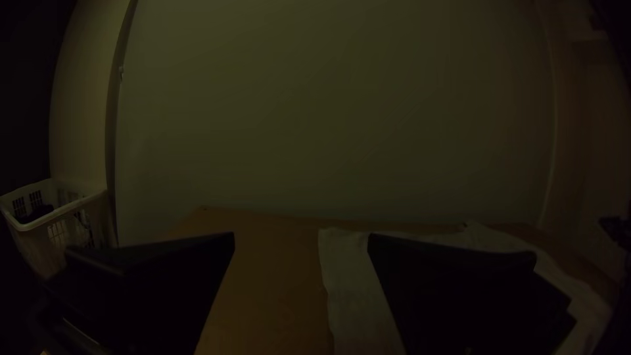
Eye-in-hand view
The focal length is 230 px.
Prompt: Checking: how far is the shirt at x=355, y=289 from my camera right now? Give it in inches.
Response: Around 11.3 in.

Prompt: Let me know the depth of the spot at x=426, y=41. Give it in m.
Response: Around 0.495 m.

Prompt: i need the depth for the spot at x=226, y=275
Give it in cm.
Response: Around 29.7 cm.

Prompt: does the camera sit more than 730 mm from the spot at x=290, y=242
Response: No.

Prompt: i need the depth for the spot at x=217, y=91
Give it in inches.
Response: Around 20.7 in.

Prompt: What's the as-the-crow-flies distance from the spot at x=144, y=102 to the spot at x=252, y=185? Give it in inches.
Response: Around 16.4 in.

